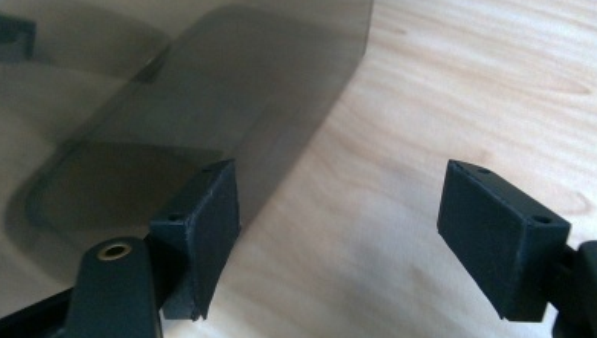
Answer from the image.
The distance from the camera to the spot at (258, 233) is 14 centimetres.
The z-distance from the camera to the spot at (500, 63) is 18 centimetres.
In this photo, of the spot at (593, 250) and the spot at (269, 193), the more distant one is the spot at (269, 193).
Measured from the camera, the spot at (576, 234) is 13 centimetres away.
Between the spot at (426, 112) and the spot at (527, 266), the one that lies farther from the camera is the spot at (426, 112).
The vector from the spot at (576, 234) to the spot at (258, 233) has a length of 13 centimetres.
